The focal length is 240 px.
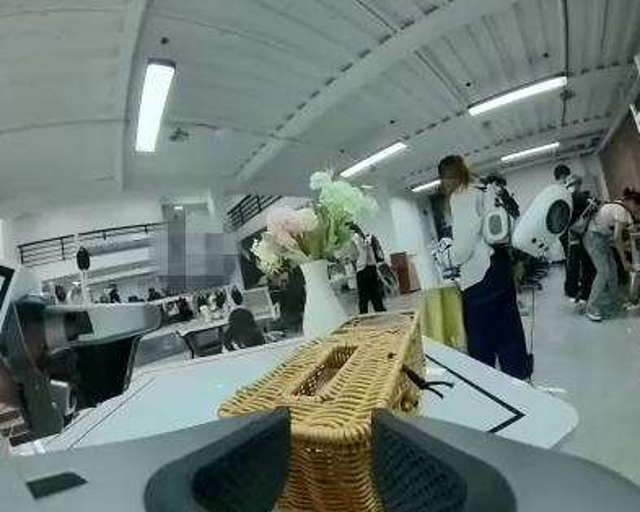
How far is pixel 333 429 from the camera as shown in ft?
0.398

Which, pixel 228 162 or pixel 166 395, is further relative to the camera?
pixel 228 162

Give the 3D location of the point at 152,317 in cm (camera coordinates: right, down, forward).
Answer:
(-15.1, 5.1, 19.3)

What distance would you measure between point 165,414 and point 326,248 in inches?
17.17

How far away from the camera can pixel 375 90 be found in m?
2.710

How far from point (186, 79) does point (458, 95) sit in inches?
127.45

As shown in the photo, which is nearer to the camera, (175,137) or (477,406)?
(477,406)

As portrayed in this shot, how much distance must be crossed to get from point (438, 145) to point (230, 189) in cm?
395.3

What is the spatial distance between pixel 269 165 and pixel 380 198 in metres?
2.487

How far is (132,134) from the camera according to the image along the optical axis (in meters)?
2.396

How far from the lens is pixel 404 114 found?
3.321 metres

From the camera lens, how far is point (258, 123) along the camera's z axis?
9.934 ft

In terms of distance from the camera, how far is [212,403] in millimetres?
369

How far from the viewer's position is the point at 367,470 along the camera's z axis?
0.359ft

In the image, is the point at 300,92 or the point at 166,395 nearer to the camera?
the point at 166,395

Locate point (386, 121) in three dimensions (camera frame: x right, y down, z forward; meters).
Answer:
(0.978, -2.039, 3.460)

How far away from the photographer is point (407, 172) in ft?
16.929

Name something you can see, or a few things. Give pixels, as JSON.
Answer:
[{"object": "box", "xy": [336, 388]}]
